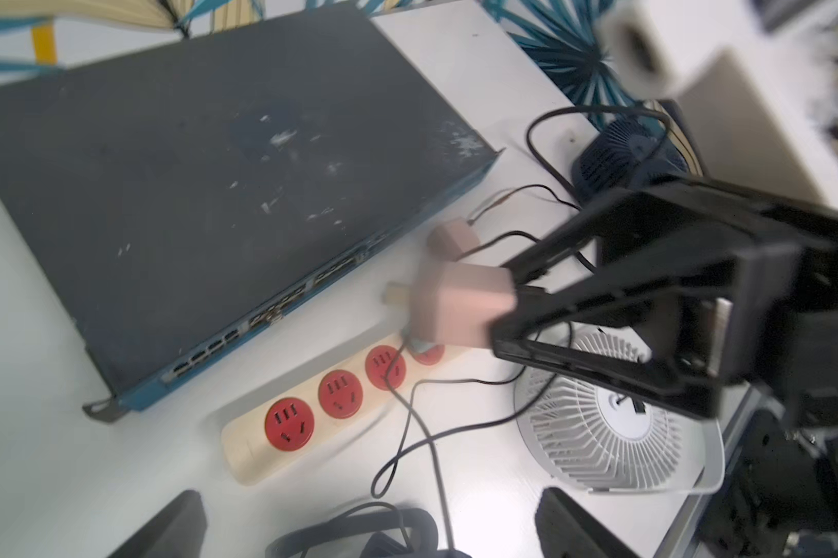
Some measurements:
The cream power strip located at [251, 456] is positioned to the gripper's left.
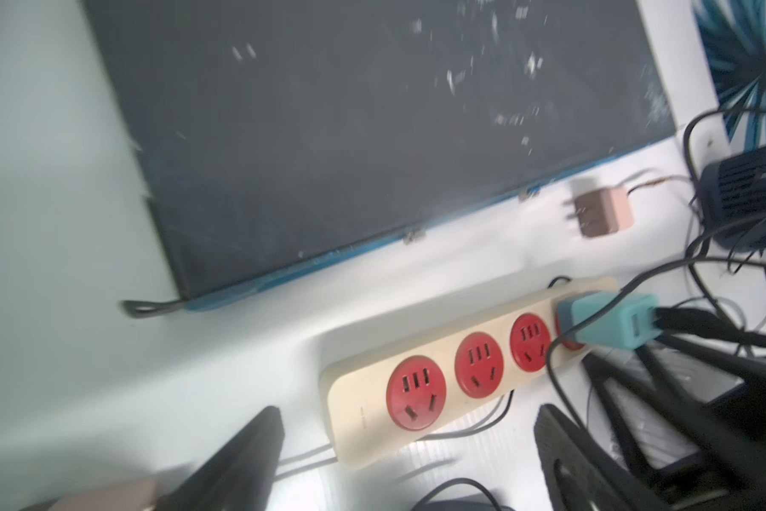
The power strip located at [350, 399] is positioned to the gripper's left.
